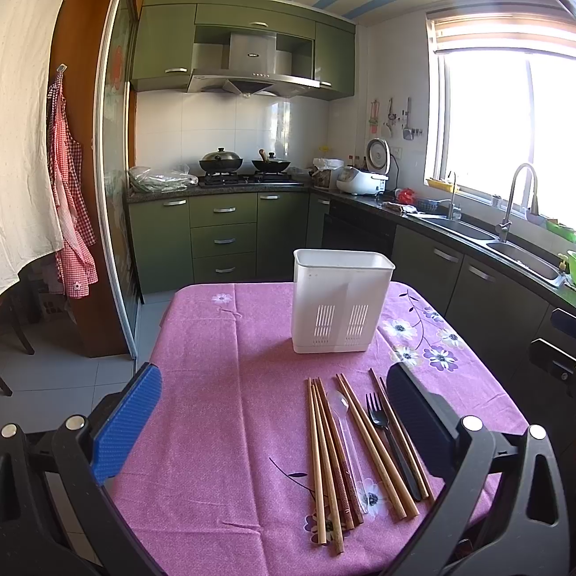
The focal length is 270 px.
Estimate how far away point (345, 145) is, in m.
2.069
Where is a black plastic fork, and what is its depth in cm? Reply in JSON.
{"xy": [379, 418], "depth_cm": 31.4}
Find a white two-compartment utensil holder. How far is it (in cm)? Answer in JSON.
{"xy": [342, 301], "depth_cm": 38.6}
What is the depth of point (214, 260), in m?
1.907
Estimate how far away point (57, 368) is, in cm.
117.3
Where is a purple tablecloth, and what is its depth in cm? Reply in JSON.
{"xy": [231, 376], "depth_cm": 38.5}
